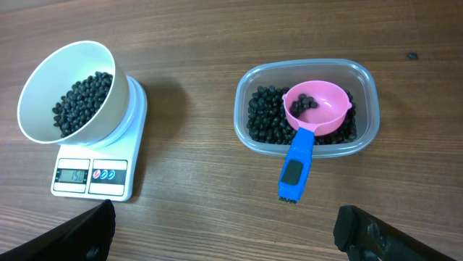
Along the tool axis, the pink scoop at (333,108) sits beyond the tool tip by twenty-one centimetres.
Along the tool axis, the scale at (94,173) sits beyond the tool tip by twenty-four centimetres.
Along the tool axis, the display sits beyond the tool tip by twenty-five centimetres.
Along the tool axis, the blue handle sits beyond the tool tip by thirteen centimetres.
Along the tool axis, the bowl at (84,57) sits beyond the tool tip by thirty-three centimetres.
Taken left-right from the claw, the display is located twenty-six centimetres to the left.
